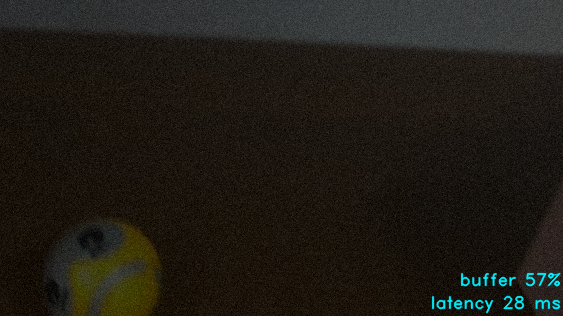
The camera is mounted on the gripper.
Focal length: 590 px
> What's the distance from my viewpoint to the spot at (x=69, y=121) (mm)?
The depth is 455 mm.
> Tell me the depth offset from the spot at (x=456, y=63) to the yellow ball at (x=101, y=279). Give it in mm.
Estimated -360 mm.
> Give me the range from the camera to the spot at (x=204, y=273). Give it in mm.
Estimated at 335 mm.
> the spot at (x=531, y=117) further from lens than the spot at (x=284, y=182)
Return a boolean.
True
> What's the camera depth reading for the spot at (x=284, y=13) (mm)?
The depth is 611 mm.
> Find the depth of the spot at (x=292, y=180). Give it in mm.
Roughly 422 mm.
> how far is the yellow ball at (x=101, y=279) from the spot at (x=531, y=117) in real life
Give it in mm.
Around 415 mm.
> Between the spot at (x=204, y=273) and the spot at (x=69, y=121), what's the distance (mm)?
They're about 199 mm apart.
